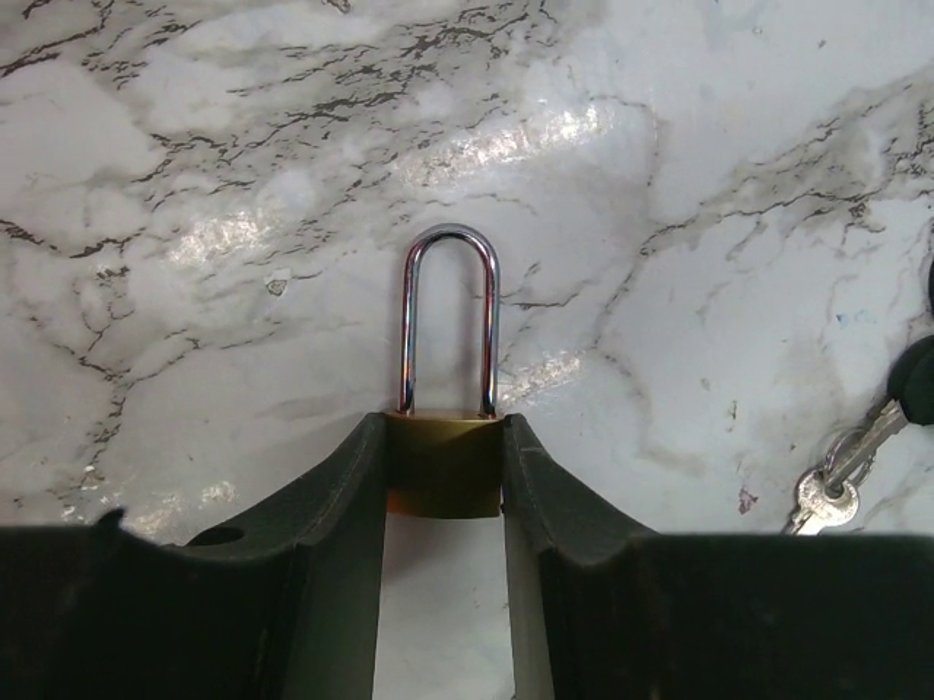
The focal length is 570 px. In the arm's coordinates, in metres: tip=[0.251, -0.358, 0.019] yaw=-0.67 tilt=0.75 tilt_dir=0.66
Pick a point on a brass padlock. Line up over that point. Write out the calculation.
Brass padlock: at (445, 452)
Spot straight below the gripper: (446, 428)
Error right in the image: about -0.001 m
Error up in the image: about -0.003 m
Image right, in the arm's axes = (cos(yaw), sin(yaw)) = (cos(-0.67), sin(-0.67)) = (0.784, -0.621)
Image up, in the arm's axes = (-sin(yaw), cos(yaw)) = (0.621, 0.784)
Move = error right * image right + error up * image up = -0.001 * (0.784, -0.621) + (-0.003) * (0.621, 0.784) = (-0.003, -0.002) m
Target = tip + move = (0.251, -0.358) + (-0.003, -0.002) = (0.248, -0.360) m
Length of the move = sqrt((-0.003)^2 + (-0.002)^2) = 0.004 m
Already lined up (within 0.02 m)? 0.004 < 0.02, so yes
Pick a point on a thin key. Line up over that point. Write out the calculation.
Thin key: at (909, 387)
Spot straight below the gripper: (446, 428)
Error right in the image: about 0.149 m
Error up in the image: about 0.005 m
Image right, in the arm's axes = (cos(yaw), sin(yaw)) = (cos(-0.67), sin(-0.67)) = (0.784, -0.621)
Image up, in the arm's axes = (-sin(yaw), cos(yaw)) = (0.621, 0.784)
Move = error right * image right + error up * image up = 0.149 * (0.784, -0.621) + 0.005 * (0.621, 0.784) = (0.120, -0.089) m
Target = tip + move = (0.251, -0.358) + (0.120, -0.089) = (0.371, -0.447) m
Length of the move = sqrt(0.120^2 + (-0.089)^2) = 0.149 m
Already lined up (within 0.02 m)? 0.149 >= 0.02, so no
